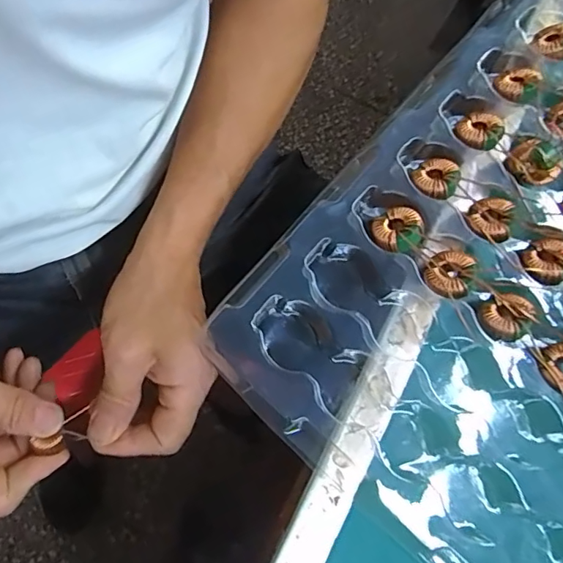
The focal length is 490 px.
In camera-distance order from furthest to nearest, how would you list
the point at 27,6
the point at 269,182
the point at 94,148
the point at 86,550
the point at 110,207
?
the point at 86,550
the point at 269,182
the point at 110,207
the point at 94,148
the point at 27,6

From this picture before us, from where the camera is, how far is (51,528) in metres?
0.804

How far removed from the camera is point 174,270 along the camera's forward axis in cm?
28.7

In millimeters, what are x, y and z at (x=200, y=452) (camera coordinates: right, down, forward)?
(-158, 308, 900)

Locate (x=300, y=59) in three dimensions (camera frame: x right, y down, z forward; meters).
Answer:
(0.009, -0.149, 0.332)

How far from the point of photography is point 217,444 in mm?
909

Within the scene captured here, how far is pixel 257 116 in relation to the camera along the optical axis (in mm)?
326

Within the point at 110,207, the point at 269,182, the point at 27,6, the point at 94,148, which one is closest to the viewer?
the point at 27,6

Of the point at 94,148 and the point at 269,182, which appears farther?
the point at 269,182

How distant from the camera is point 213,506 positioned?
2.844 ft

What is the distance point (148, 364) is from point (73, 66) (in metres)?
0.163

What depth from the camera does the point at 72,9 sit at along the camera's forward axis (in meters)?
0.194

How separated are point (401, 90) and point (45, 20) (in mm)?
1058

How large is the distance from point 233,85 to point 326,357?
19.3 centimetres

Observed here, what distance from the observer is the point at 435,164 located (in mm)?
265

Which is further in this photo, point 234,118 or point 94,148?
point 234,118

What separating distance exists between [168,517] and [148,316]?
0.706 metres

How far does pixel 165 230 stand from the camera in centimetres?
29.1

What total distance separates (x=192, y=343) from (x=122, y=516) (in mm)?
711

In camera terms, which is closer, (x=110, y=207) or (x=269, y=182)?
(x=110, y=207)

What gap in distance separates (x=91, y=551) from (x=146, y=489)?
13.1cm

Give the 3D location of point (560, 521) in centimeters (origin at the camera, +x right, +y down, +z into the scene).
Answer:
(10.9, 9.7, 23.3)

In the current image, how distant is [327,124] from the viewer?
1114mm
